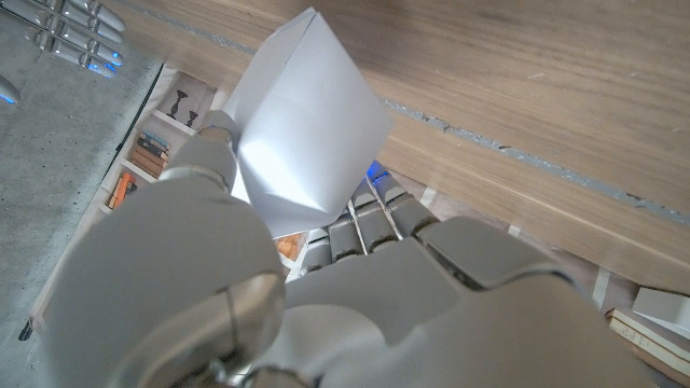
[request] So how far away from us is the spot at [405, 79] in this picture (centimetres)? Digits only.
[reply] 22.3
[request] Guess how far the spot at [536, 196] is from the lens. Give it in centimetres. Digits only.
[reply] 30.8
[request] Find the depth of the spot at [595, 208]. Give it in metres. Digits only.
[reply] 0.264
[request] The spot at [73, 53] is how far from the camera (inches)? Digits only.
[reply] 11.1
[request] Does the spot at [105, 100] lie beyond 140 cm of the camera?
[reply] no
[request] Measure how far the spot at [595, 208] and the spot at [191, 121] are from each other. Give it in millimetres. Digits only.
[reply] 822
